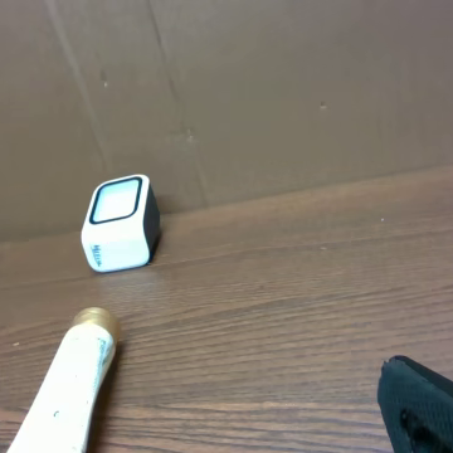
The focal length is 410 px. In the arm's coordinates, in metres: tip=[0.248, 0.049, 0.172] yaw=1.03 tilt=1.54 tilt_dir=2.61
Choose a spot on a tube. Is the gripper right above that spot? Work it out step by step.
Tube: pixel (71, 383)
Going straight down, the gripper lands: below the picture
Error right in the picture: about -0.140 m
Error up in the picture: about 0.165 m
Picture right, in the arm's axes = (cos(yaw), sin(yaw)) = (cos(1.03), sin(1.03)) = (0.515, 0.857)
Picture up, in the arm's axes = (-sin(yaw), cos(yaw)) = (-0.857, 0.515)
Move = error right * picture right + error up * picture up = -0.140 * (0.515, 0.857) + 0.165 * (-0.857, 0.515) = (-0.214, -0.035) m
Goal = tip + move = (0.248, 0.049) + (-0.214, -0.035) = (0.034, 0.014) m
Distance to move = sqrt((-0.214)^2 + (-0.035)^2) = 0.217 m
Lined up (within 0.02 m)? 0.217 >= 0.02, so no
